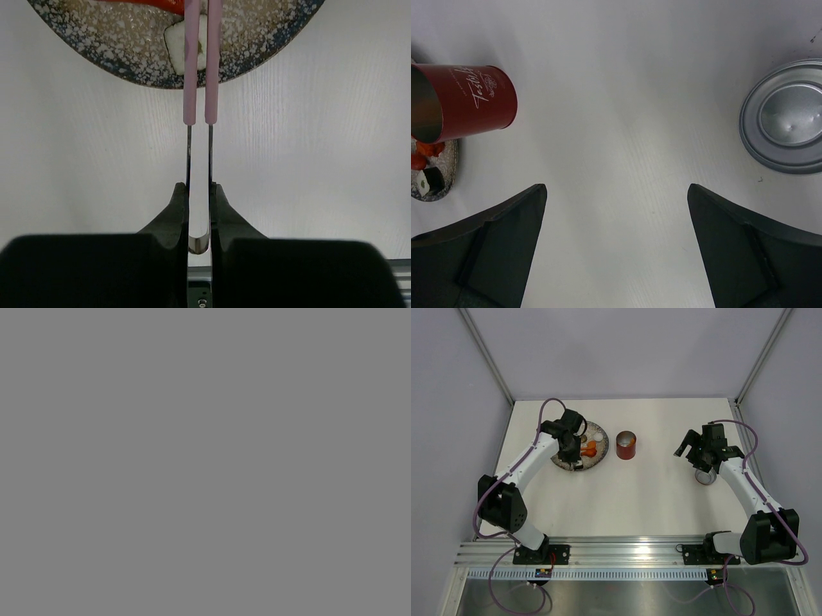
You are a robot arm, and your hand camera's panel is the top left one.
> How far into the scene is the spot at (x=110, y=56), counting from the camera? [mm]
222
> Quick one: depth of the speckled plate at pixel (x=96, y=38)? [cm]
21.8
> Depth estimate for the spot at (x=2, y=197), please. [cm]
32.1
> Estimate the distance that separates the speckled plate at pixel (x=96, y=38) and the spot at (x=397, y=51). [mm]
274
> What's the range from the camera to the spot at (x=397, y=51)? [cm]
23.0
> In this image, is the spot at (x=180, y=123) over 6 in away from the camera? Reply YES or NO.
YES
